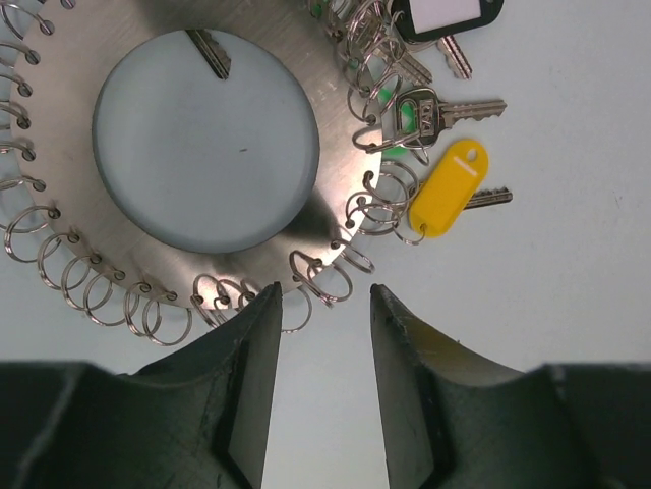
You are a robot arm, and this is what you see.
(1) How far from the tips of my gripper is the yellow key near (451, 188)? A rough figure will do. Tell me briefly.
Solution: Around 8 cm to the yellow key near (451, 188).
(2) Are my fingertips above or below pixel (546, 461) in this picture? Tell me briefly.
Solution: In the picture, the fingertips are above pixel (546, 461).
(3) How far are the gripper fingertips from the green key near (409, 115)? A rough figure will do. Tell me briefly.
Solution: Looks like 8 cm.
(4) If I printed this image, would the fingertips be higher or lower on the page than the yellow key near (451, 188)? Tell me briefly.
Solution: The fingertips are lower in the image.
